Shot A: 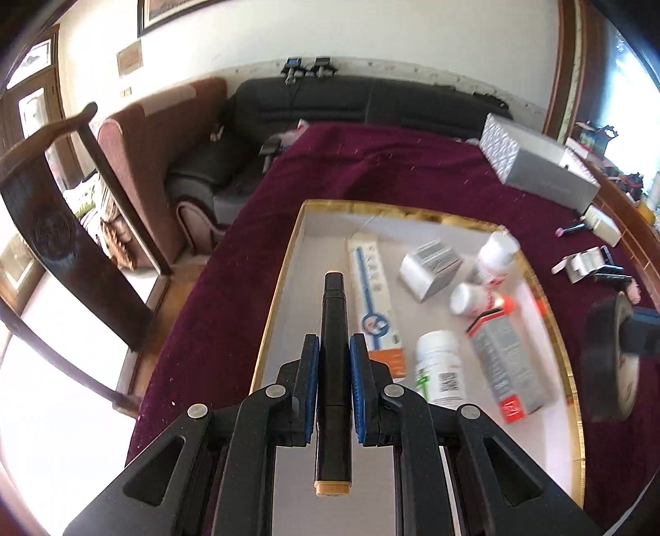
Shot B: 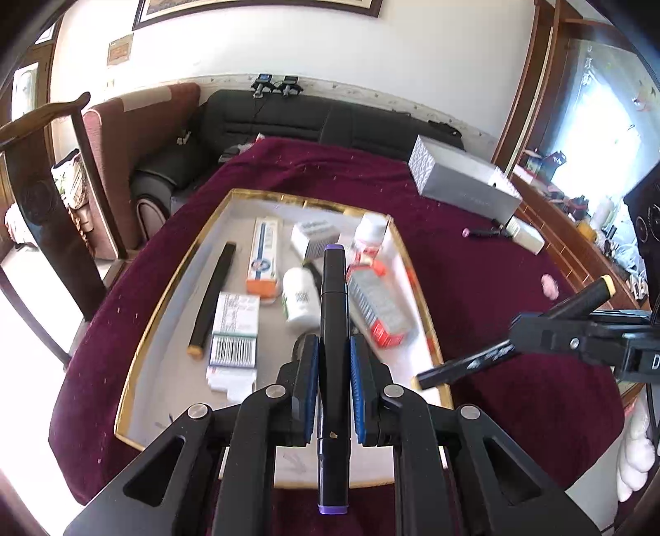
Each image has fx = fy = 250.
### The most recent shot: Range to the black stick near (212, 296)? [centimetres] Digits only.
21.1

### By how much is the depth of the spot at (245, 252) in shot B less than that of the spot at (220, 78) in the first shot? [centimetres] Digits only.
89.6

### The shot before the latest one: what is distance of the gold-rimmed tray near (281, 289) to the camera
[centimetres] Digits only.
16.5

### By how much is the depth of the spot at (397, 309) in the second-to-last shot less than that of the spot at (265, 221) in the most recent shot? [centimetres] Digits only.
10.5

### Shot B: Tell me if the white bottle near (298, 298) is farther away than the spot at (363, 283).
no

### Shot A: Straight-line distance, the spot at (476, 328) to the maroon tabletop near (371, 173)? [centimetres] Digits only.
26.4

